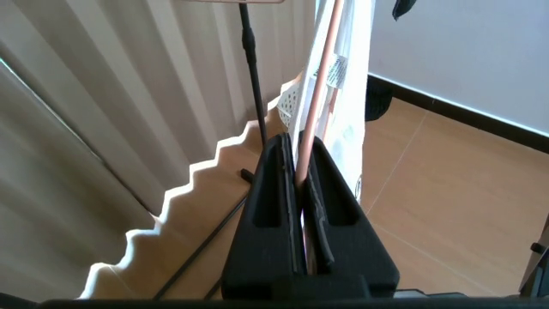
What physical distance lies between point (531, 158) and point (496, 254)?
0.60 metres

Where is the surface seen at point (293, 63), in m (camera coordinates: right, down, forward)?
(0.125, -0.586, 1.758)

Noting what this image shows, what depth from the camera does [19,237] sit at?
2.913ft

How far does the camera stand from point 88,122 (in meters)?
0.90

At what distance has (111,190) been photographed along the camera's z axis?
1.09 metres

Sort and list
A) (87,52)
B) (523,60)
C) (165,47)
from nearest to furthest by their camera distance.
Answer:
(87,52) → (165,47) → (523,60)

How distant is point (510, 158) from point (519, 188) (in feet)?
0.60

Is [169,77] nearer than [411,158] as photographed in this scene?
Yes

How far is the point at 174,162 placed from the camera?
1308 millimetres

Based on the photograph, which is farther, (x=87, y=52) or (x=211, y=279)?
(x=211, y=279)

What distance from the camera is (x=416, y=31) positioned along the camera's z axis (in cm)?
143.2

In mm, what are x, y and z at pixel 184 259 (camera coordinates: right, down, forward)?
(-400, 461, 1228)

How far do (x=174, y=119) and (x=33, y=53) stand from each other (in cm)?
53.1

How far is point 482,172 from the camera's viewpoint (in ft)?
4.41

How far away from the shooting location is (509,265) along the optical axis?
3.528 ft

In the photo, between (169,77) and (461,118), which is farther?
(461,118)

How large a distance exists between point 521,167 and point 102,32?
183.2 cm

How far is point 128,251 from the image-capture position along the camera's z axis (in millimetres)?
1274

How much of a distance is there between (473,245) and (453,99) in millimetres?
815

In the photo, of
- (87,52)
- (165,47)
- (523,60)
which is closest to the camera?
(87,52)

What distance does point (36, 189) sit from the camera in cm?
86.1

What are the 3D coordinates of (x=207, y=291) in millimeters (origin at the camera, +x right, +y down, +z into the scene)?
(-276, 560, 1140)

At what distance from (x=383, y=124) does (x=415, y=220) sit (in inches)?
23.92
